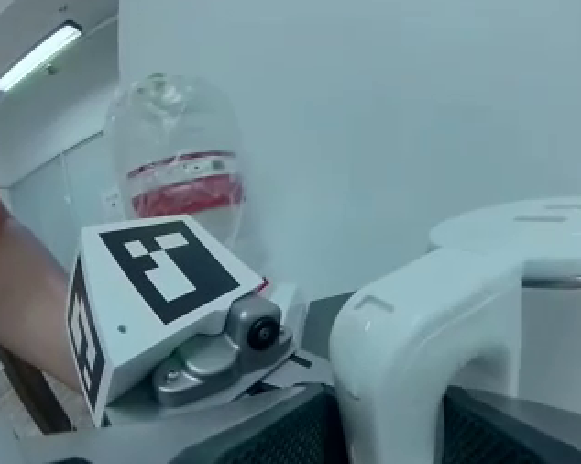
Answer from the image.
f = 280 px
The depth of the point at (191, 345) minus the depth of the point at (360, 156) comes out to -56.2 cm.
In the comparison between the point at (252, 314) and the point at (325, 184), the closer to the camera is the point at (252, 314).
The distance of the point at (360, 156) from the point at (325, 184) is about 11.4 cm.
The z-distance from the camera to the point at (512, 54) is 53.5 cm.
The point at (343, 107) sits 67.2 cm from the camera.
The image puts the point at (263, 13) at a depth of 67.7 cm.
